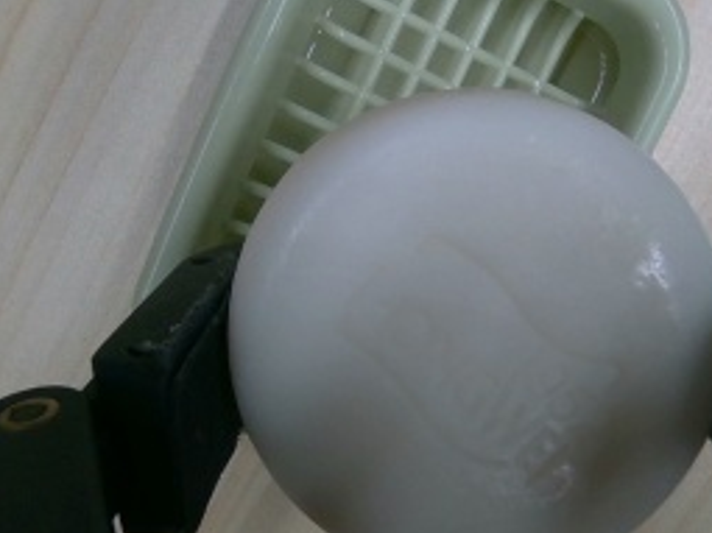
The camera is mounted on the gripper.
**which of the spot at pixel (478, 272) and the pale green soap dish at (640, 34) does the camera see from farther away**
The pale green soap dish at (640, 34) is further.

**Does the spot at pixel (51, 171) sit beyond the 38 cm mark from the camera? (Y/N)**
N

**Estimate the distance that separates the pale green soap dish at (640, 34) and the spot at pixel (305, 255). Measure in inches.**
Estimated: 4 in.

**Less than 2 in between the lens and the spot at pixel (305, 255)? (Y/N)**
N

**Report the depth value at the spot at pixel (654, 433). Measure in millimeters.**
72 mm from the camera.

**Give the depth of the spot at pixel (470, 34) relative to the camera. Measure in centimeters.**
Close to 14 cm.

